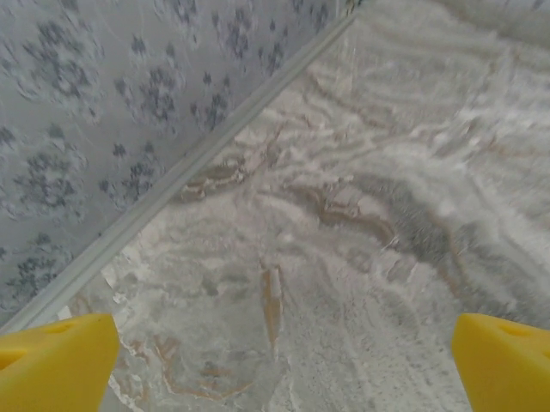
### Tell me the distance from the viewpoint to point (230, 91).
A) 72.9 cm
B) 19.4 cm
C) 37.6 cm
C) 37.6 cm

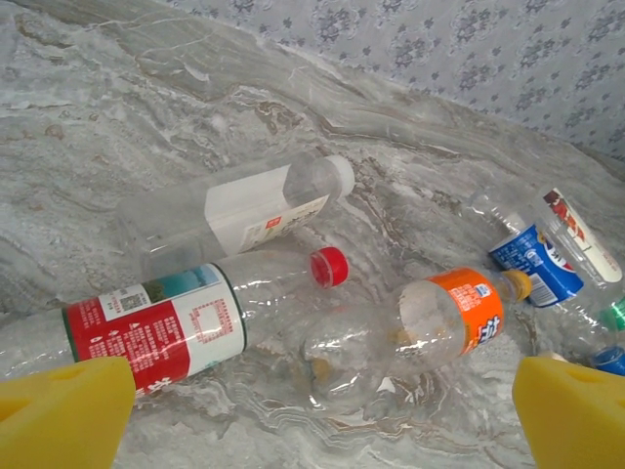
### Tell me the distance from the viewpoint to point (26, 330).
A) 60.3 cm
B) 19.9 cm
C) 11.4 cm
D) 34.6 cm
B) 19.9 cm

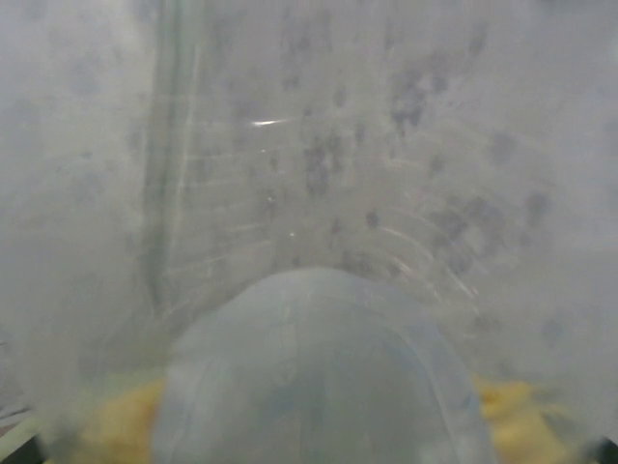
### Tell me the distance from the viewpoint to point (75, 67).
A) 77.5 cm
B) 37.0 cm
B) 37.0 cm

